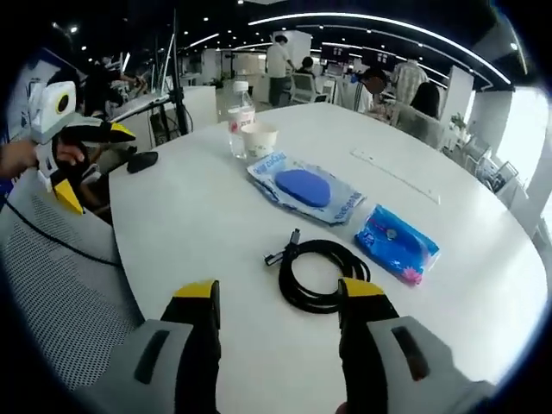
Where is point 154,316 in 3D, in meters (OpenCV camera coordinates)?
(-0.147, 0.134, 0.148)

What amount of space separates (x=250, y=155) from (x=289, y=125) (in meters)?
0.313

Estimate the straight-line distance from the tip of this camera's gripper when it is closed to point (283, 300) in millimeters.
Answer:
80

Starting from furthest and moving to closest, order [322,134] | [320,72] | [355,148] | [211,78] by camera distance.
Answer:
[211,78] > [320,72] > [322,134] > [355,148]

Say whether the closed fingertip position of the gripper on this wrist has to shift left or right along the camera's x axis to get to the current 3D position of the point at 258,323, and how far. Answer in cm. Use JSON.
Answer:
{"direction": "left", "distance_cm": 3.3}

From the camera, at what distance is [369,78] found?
1.264 metres

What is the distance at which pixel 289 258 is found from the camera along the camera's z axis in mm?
213

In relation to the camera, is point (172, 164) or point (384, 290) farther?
point (172, 164)

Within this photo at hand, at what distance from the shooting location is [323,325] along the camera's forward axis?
0.163 meters

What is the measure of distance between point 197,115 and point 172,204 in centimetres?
182.1

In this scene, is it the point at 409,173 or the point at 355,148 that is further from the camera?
the point at 355,148

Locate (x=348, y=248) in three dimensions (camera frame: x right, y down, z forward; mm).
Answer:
(99, 65, 242)

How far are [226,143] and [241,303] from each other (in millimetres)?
416

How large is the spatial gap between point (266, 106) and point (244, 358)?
4.102 meters

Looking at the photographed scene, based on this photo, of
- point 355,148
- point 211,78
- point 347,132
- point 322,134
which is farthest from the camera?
point 211,78

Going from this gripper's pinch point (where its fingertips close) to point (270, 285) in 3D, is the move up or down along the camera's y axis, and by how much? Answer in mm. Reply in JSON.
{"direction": "down", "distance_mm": 41}

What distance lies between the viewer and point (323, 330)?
15.8 cm

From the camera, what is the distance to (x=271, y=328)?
16.1cm

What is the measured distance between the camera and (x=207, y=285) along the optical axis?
9.4 centimetres

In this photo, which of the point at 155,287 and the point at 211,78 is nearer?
the point at 155,287

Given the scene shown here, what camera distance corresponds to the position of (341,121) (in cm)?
70.9

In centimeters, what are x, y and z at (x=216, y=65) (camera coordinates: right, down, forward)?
(-187.6, -421.7, 414.4)

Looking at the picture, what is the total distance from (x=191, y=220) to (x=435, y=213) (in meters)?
0.500

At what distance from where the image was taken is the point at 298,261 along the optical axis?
22.6 centimetres

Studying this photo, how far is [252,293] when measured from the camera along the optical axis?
19.0 centimetres

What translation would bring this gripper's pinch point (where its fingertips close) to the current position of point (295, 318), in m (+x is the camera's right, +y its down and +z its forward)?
(0.007, 0.070, 0.042)

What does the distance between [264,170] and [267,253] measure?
176mm
